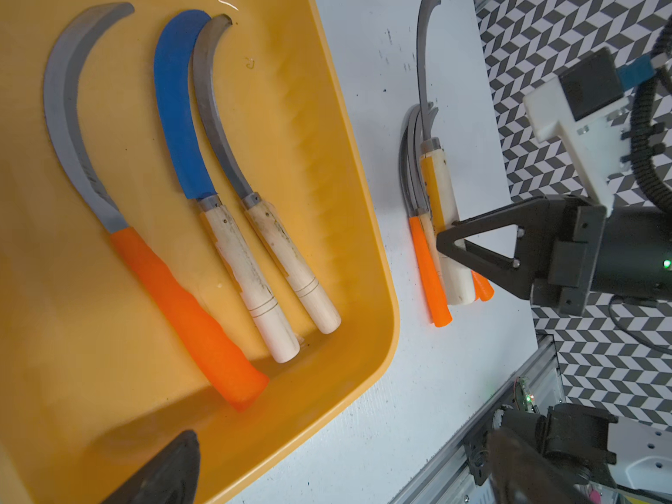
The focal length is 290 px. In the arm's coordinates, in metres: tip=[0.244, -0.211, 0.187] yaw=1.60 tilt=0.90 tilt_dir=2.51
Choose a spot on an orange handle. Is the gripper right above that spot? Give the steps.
Orange handle: pixel (236, 379)
Spot straight below the gripper: (191, 372)
Offset right in the image ~ 0.025 m
Offset up in the image ~ -0.004 m
Image right, in the arm's axes = (cos(yaw), sin(yaw)) = (cos(1.60), sin(1.60)) = (-0.029, 1.000)
Image up, in the arm's axes = (-sin(yaw), cos(yaw)) = (-1.000, -0.029)
Move = offset right * image right + offset up * image up = 0.025 * (-0.029, 1.000) + (-0.004) * (-1.000, -0.029) = (0.003, 0.025) m
Goal = tip + move = (0.244, -0.211) + (0.003, 0.025) = (0.247, -0.186) m
Distance to move = sqrt(0.003**2 + 0.025**2) = 0.025 m
Lined up (within 0.02 m)? 0.025 >= 0.02, so no
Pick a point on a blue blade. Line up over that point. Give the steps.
Blue blade: pixel (172, 54)
Spot straight below the gripper: (191, 372)
Offset right in the image ~ -0.037 m
Offset up in the image ~ 0.222 m
Image right, in the arm's axes = (cos(yaw), sin(yaw)) = (cos(1.60), sin(1.60)) = (-0.029, 1.000)
Image up, in the arm's axes = (-sin(yaw), cos(yaw)) = (-1.000, -0.029)
Move = offset right * image right + offset up * image up = -0.037 * (-0.029, 1.000) + 0.222 * (-1.000, -0.029) = (-0.221, -0.043) m
Goal = tip + move = (0.244, -0.211) + (-0.221, -0.043) = (0.023, -0.254) m
Distance to move = sqrt((-0.221)**2 + (-0.043)**2) = 0.225 m
Lined up already (within 0.02 m)? 0.225 >= 0.02, so no
